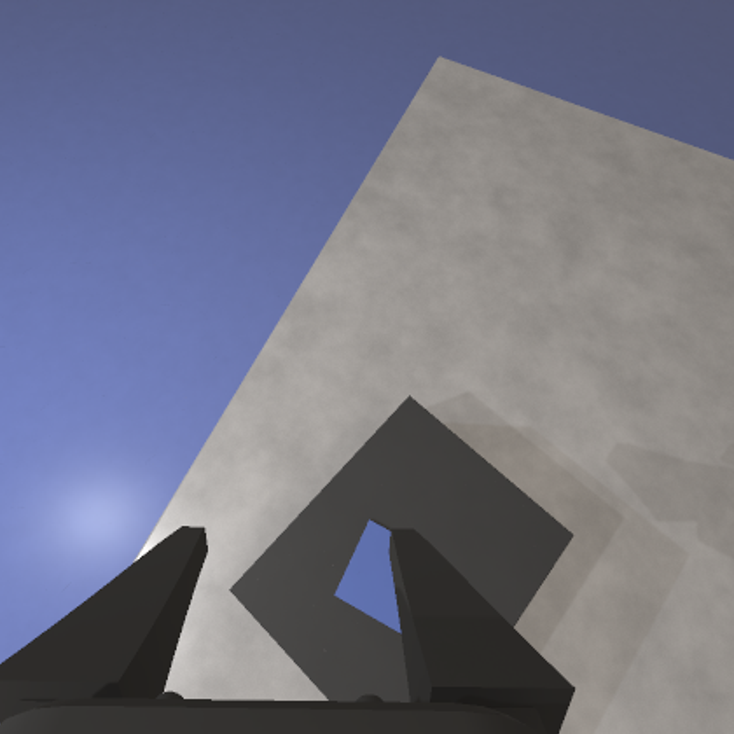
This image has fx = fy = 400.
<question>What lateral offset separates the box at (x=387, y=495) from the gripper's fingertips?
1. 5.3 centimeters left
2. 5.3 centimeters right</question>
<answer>2</answer>
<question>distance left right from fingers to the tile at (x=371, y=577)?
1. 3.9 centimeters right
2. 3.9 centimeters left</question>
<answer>1</answer>
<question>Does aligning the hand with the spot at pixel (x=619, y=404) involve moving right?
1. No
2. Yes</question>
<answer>2</answer>
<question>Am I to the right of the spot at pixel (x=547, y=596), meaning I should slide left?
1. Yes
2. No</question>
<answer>2</answer>
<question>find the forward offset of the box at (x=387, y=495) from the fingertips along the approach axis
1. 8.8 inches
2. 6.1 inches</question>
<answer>2</answer>
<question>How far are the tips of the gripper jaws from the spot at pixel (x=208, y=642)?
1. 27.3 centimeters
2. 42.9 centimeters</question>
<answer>1</answer>
